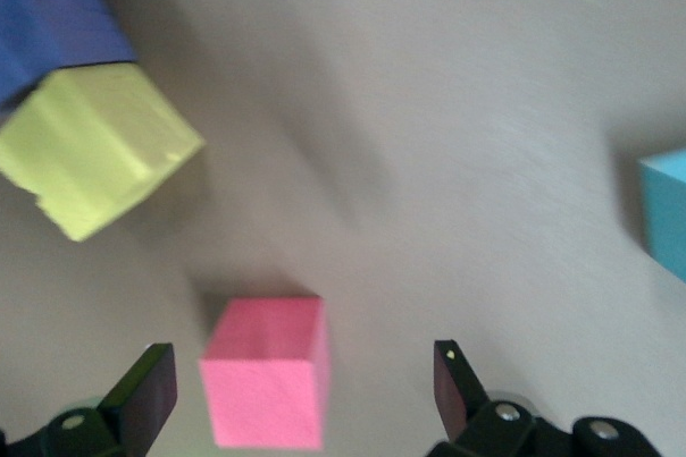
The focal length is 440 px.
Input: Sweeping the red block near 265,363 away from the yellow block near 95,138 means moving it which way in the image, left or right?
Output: right
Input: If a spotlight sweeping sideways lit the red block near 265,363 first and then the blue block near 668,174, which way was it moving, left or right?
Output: right
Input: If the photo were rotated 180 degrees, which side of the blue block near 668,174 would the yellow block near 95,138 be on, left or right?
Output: right
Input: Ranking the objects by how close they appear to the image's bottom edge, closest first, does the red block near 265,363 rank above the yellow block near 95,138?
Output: yes
